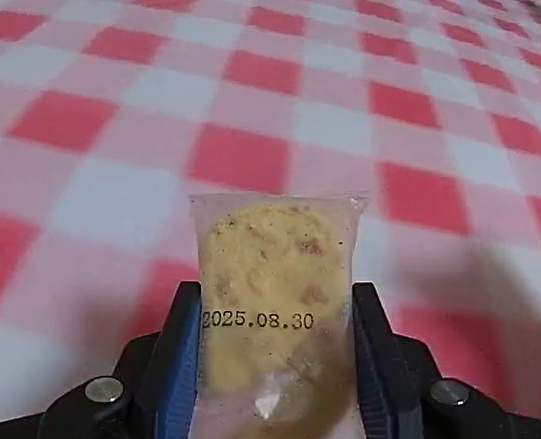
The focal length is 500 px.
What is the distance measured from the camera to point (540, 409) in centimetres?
18.8

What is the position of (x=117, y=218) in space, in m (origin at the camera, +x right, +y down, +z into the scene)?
(-0.071, 0.000, 0.226)

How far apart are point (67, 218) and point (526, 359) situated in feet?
0.735

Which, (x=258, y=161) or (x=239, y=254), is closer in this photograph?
(x=239, y=254)

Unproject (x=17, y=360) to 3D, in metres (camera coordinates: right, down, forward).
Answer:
(-0.093, 0.054, 0.164)

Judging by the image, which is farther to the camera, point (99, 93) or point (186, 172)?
point (99, 93)

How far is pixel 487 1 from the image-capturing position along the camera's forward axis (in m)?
0.701

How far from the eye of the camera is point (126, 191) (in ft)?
0.786

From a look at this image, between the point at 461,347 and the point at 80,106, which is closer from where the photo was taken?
the point at 461,347

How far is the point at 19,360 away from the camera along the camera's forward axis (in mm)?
164

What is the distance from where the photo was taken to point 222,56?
1.194ft

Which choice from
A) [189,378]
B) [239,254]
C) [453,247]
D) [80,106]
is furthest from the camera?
[80,106]

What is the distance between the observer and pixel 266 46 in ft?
1.288

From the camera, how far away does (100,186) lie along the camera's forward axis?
0.238 metres

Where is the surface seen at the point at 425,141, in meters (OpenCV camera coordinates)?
(0.107, -0.052, 0.329)

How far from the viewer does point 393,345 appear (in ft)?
0.298

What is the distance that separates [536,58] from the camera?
0.537 metres

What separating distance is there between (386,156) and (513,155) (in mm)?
116

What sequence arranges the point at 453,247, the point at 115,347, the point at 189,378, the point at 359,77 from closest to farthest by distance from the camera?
the point at 189,378, the point at 115,347, the point at 453,247, the point at 359,77

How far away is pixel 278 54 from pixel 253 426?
33.4 centimetres

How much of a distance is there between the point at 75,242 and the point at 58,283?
0.079 ft

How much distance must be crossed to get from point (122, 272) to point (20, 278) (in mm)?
44

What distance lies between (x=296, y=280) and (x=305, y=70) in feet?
0.946
